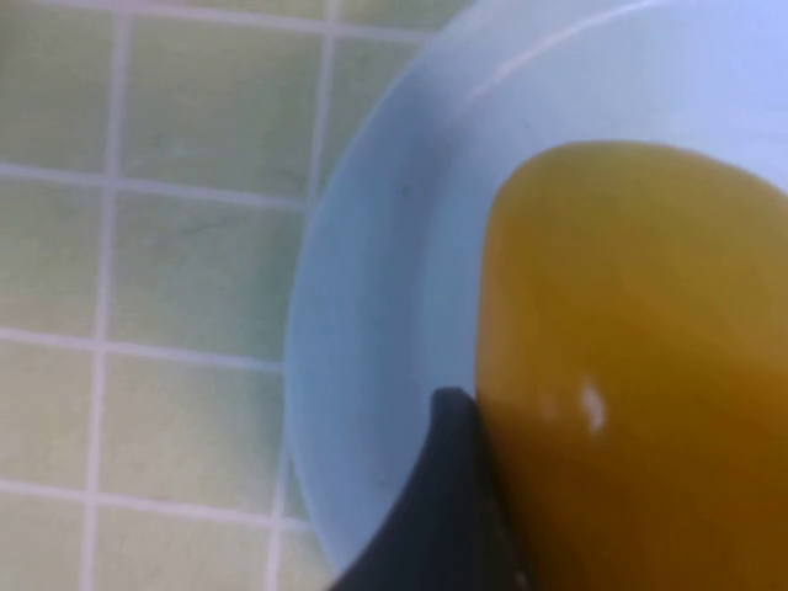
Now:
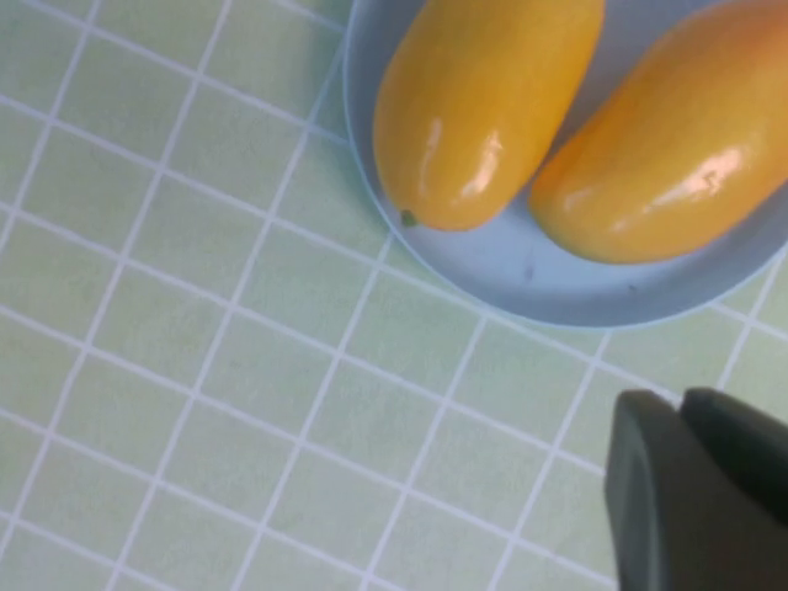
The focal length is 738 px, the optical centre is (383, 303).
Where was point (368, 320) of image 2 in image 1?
out of view
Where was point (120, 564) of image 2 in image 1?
out of view
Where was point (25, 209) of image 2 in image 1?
out of view
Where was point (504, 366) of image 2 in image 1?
out of view
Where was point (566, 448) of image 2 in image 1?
out of view
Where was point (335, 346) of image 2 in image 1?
out of view
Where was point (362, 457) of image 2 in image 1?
out of view
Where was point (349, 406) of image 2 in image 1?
out of view
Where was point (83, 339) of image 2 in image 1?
out of view
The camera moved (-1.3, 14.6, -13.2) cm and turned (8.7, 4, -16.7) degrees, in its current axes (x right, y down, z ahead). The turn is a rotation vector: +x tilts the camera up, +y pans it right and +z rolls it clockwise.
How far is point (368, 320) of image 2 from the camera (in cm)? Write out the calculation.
Match in image 1: out of view, so can't triangulate
Depth by eye ≈ 31.1 cm
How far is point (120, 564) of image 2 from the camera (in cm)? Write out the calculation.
Match in image 1: out of view, so can't triangulate
Depth by eye ≈ 31.4 cm
